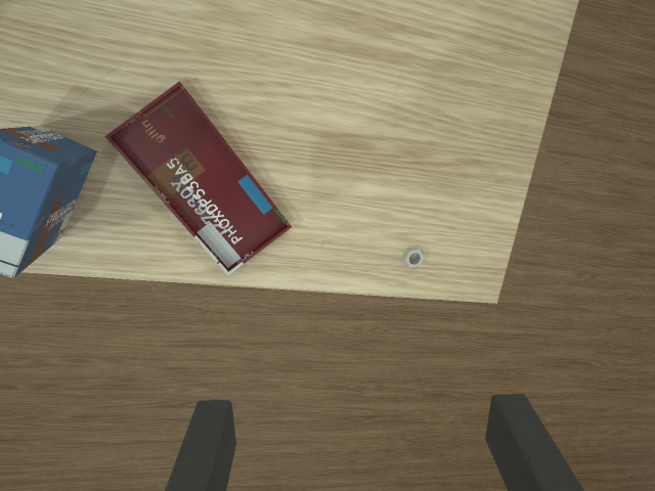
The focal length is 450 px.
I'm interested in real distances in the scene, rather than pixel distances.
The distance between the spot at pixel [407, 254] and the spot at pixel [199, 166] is 6.0 in.
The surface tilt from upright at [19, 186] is 90 degrees.
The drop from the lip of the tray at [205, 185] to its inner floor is 0.3 in.
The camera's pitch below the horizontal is 69 degrees.
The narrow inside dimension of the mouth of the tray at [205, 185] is 1.9 in.
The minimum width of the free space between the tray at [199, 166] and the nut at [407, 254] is 3.4 in.
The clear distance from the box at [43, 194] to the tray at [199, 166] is 0.4 in.
